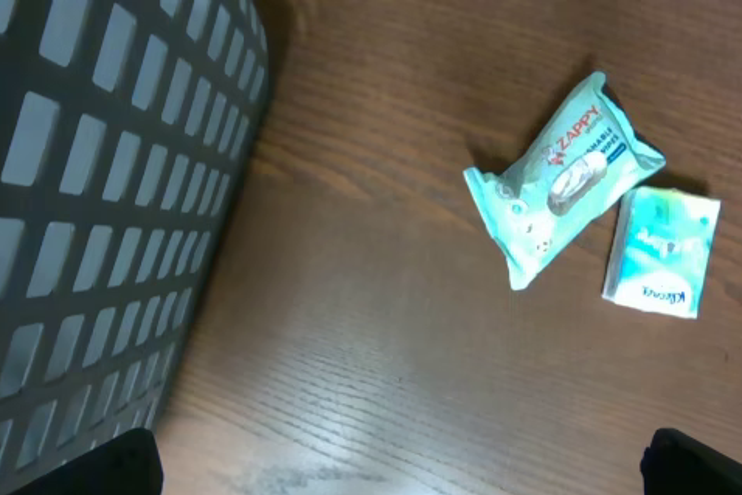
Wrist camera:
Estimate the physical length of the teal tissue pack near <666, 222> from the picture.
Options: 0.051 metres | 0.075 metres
0.075 metres
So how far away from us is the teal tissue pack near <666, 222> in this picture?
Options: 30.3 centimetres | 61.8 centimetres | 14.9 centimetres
30.3 centimetres
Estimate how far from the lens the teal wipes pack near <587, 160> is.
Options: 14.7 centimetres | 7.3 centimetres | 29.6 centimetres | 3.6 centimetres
29.6 centimetres
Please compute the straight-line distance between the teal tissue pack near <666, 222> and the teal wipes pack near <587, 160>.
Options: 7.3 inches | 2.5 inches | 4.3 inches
2.5 inches
